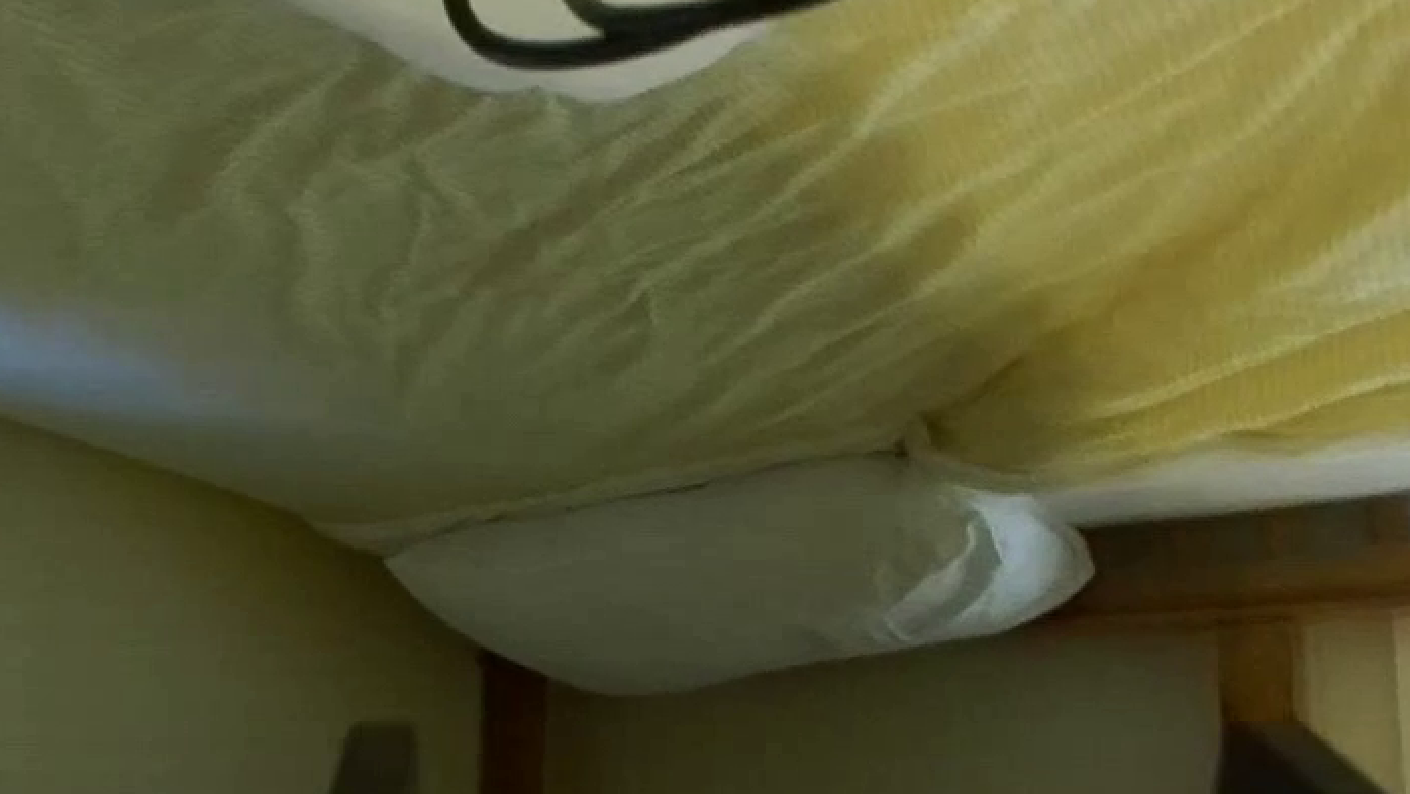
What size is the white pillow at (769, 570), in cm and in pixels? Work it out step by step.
Physical size ≈ 63.8 cm
Edges: (457, 627), (1054, 520)
Size in the image = √((1054 − 457)² + (627 − 520)²) = 607 px
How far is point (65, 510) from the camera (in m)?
1.43
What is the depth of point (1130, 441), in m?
1.10
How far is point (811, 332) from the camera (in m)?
1.07
